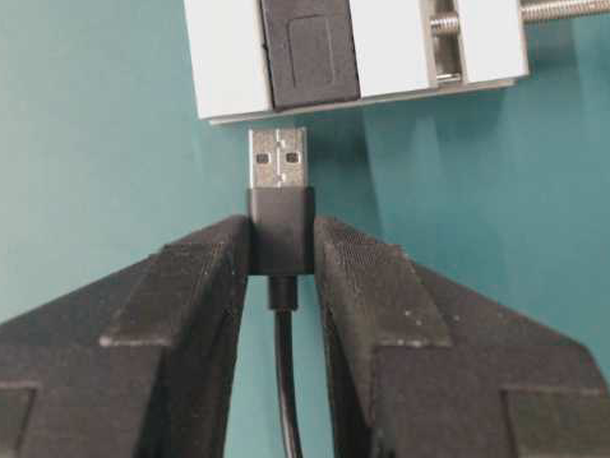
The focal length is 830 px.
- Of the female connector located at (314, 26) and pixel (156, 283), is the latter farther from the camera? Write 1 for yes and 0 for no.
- 0
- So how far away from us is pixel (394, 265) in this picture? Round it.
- 10 cm
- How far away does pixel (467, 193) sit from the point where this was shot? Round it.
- 17 cm
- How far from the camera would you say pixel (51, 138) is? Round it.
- 17 cm
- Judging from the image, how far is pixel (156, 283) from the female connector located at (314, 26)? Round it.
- 7 cm
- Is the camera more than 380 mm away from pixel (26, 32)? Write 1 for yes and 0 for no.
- 0
